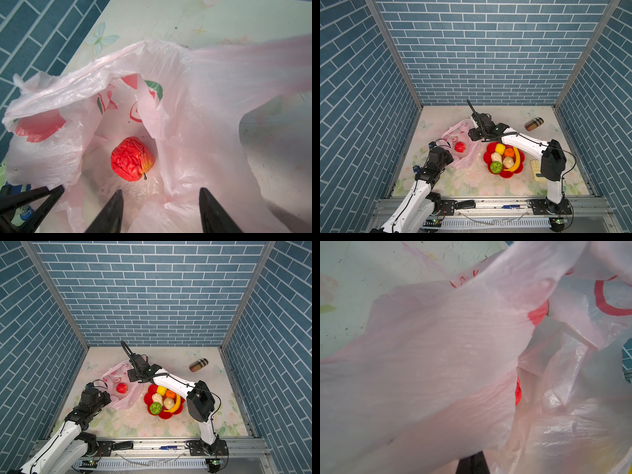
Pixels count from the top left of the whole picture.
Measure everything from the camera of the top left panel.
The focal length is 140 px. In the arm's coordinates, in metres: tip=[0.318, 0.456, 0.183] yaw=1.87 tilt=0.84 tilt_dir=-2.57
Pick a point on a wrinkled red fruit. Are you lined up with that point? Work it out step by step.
Wrinkled red fruit: pixel (132, 158)
Going straight down, the gripper lands at: (184, 178)
Gap right in the picture: about -0.077 m
Gap up in the picture: about 0.030 m
Picture right, in the arm's axes = (cos(yaw), sin(yaw)) = (cos(1.87), sin(1.87)) = (-0.295, 0.956)
Picture up, in the arm's axes = (-sin(yaw), cos(yaw)) = (-0.956, -0.295)
Move = gap right * picture right + gap up * picture up = -0.077 * (-0.295, 0.956) + 0.030 * (-0.956, -0.295) = (-0.006, -0.082) m
New position = tip + move = (0.318, 0.456) + (-0.006, -0.082) = (0.312, 0.374) m
Length of the move = sqrt((-0.006)^2 + (-0.082)^2) = 0.082 m
Lined up (within 0.02 m)? 0.082 >= 0.02, so no
